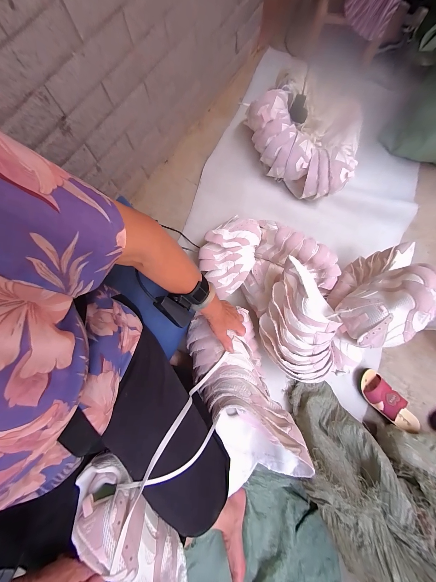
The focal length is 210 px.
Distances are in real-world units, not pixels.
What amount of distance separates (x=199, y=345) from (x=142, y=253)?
298 millimetres

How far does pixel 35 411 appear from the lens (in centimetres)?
17.1

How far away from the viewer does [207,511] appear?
1.058 ft

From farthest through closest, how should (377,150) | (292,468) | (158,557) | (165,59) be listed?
(377,150), (165,59), (292,468), (158,557)

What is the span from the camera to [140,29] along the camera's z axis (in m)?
0.507

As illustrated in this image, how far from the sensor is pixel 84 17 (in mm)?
407

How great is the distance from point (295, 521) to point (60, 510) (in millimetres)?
648

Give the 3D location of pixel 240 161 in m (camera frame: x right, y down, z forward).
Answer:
(0.087, -0.508, 0.842)

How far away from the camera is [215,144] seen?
2.939 feet

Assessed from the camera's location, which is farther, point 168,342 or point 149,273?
point 168,342

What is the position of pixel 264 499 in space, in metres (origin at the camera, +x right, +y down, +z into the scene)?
(0.141, 0.633, 0.652)

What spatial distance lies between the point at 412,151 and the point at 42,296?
3.943ft

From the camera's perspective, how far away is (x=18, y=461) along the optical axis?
0.174 m

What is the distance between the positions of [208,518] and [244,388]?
19.6 centimetres

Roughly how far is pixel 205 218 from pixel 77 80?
459 mm

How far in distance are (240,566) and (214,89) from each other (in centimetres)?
149.1

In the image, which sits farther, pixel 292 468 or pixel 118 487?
pixel 292 468

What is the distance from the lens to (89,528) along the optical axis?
0.306 meters

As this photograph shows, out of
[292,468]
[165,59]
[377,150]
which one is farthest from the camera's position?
[377,150]

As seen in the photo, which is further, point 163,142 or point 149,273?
point 163,142

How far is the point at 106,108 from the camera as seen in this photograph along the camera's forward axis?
1.783 ft

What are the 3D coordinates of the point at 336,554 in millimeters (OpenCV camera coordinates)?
(351, 780, 638)

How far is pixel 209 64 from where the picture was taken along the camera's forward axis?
2.399 ft
